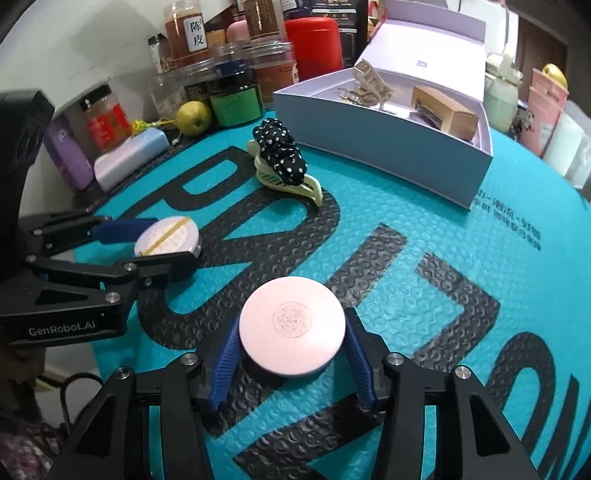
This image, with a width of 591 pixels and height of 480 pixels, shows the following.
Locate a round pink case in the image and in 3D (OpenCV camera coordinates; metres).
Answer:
[292,326], at (-0.001, 0.038, 0.101)

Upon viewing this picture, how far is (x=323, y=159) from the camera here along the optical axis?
8.88 inches

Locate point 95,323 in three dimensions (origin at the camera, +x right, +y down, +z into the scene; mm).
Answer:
(-81, 33, 67)

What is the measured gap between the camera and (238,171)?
225mm

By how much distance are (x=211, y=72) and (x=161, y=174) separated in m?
0.189

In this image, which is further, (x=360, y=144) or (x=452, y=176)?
(x=360, y=144)

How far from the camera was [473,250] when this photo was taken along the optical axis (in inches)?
5.65

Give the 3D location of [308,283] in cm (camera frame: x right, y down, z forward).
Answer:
(0.6, 2.1, 11.5)

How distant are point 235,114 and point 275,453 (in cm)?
34.9

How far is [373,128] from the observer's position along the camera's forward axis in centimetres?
18.5

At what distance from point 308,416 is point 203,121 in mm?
350

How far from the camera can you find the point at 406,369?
67 mm

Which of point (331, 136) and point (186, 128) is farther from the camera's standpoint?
point (186, 128)

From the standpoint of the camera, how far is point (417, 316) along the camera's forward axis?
120mm

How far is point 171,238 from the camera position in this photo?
0.491 feet

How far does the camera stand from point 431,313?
0.394ft

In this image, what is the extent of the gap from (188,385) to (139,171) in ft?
1.014

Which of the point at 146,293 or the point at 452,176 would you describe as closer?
the point at 146,293
